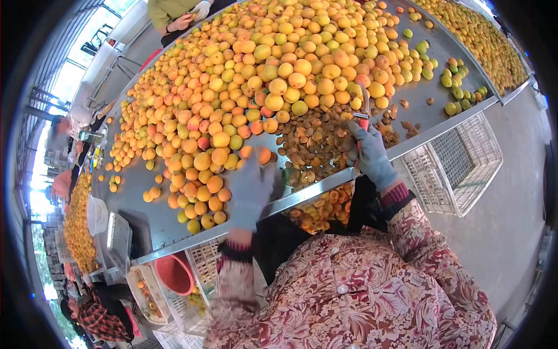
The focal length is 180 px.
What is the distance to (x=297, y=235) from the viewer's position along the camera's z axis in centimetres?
48.2

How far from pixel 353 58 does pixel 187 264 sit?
93.8cm

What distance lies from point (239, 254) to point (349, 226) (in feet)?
1.019

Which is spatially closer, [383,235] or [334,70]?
[383,235]

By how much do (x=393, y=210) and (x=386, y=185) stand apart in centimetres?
4.8

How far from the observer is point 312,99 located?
415mm

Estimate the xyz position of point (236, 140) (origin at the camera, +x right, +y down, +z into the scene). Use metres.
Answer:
(-0.127, -0.119, 0.446)

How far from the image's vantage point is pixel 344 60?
349mm

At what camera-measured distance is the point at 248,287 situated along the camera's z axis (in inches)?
11.19

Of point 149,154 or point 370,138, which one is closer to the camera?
point 370,138

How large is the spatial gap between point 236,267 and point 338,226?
0.946 ft

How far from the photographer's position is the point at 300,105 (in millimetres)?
416

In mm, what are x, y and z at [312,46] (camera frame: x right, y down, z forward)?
(72, -382, 379)

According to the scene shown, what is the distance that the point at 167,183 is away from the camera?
54.1cm

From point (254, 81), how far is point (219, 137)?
0.569 feet

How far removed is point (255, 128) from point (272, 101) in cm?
8.0

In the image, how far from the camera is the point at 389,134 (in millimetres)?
378

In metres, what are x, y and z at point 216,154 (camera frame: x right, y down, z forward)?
(-0.167, -0.076, 0.405)

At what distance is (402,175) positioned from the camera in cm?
69.7

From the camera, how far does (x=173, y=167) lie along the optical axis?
417 mm

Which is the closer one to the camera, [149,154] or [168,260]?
[149,154]

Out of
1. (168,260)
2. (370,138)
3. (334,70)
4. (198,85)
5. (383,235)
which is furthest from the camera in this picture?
(168,260)

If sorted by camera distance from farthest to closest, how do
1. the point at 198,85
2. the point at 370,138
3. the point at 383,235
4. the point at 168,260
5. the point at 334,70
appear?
the point at 168,260, the point at 198,85, the point at 334,70, the point at 383,235, the point at 370,138
